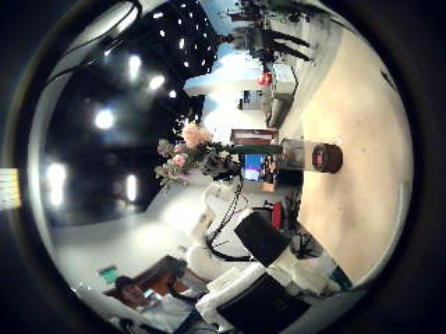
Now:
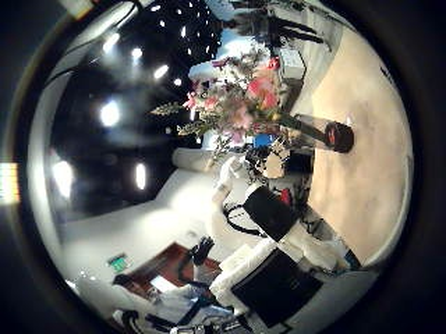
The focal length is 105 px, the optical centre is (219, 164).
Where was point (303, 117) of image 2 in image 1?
[289, 141]
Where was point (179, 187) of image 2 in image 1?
[168, 201]
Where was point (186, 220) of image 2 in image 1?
[176, 234]
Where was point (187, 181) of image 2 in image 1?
[177, 195]
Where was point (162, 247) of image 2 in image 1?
[152, 260]
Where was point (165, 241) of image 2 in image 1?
[155, 255]
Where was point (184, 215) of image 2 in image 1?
[175, 229]
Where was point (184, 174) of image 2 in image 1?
[174, 188]
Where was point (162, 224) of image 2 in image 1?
[152, 238]
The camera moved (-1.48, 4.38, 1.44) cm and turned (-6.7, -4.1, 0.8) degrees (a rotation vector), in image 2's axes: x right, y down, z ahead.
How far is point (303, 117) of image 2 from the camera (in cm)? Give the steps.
Match in image 1: (289, 141)
Lens distortion: too large to triangulate
Depth ≈ 29.1 cm
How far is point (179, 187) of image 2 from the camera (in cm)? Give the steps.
Match in image 1: (168, 201)
Lens distortion: small
Without the rotation = (168, 201) rotated by (6.7, 4.1, -0.8) degrees = (179, 187)
Disparity in x = 179 - 179 = 0 px, too small to triangulate
Depth ≈ 284.4 cm
